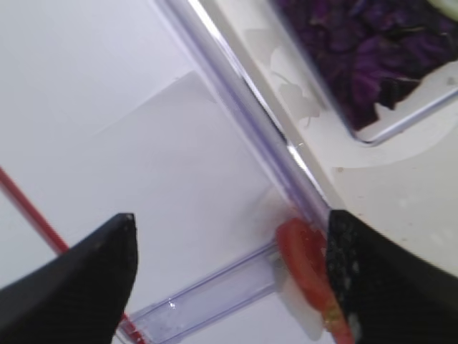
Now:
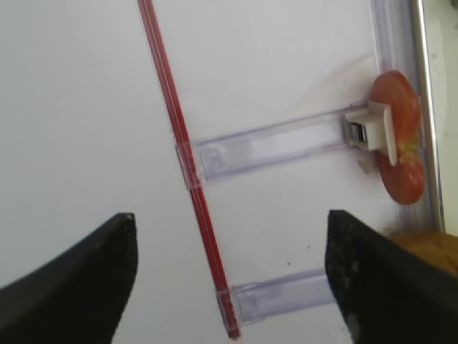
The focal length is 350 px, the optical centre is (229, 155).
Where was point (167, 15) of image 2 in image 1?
[52, 214]
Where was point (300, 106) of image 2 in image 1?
[220, 254]
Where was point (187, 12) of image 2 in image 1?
[70, 206]
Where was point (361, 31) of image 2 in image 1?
[251, 168]
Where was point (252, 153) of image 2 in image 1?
[190, 310]
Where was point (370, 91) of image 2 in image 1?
[287, 221]
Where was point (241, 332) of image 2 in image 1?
out of view
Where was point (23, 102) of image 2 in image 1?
out of view
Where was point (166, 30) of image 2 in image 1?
[57, 228]
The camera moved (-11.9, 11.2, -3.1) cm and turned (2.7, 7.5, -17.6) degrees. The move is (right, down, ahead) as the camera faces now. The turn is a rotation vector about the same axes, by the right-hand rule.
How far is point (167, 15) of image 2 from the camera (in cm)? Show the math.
In image 1: (52, 214)
Lens distortion: small
With the camera's turn undone = (52, 214) rotated by (-2.7, -7.5, 17.6) degrees = (-24, 168)
Disparity in x = -24 − 167 = -191 px
Pixels from centre = -24 − 229 = -253 px
Depth = (focal length × move right − pixels from centre × move ahead) ÷ disparity = (350 × (-11.9) − (-253) × (-3.1)) ÷ (-191) = (-4165 − 784.3) ÷ (-191) = -4949.3 ÷ (-191) = 25.9 cm
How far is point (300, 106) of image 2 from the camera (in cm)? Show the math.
In image 1: (220, 254)
Lens distortion: small
With the camera's turn undone = (220, 254) rotated by (-2.7, -7.5, 17.6) degrees = (141, 259)
Disparity in x = 141 − 300 = -159 px
Pixels from centre = 141 − 229 = -88 px
Depth = (focal length × move right − pixels from centre × move ahead) ÷ disparity = (350 × (-11.9) − (-88) × (-3.1)) ÷ (-159) = (-4165 − 272.8) ÷ (-159) = -4437.8 ÷ (-159) = 27.9 cm
